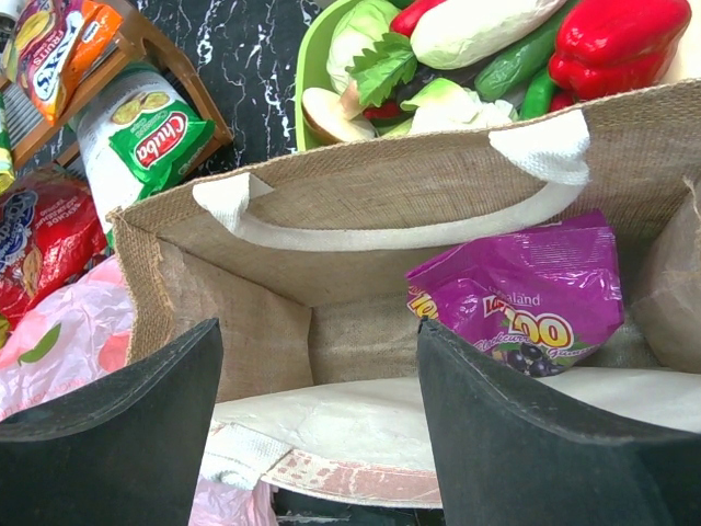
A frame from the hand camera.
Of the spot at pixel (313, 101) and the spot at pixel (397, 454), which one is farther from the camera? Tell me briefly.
Looks like the spot at pixel (313, 101).
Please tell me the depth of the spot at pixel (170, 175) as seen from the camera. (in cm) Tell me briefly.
About 50.3 cm from the camera.
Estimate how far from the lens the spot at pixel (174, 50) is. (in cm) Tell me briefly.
Roughly 62.4 cm.
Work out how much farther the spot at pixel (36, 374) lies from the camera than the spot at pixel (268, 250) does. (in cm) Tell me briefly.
Close to 9.5 cm.
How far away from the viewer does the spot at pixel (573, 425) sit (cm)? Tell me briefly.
7.0 cm from the camera.
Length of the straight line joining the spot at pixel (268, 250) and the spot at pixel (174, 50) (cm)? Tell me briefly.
43.5 cm
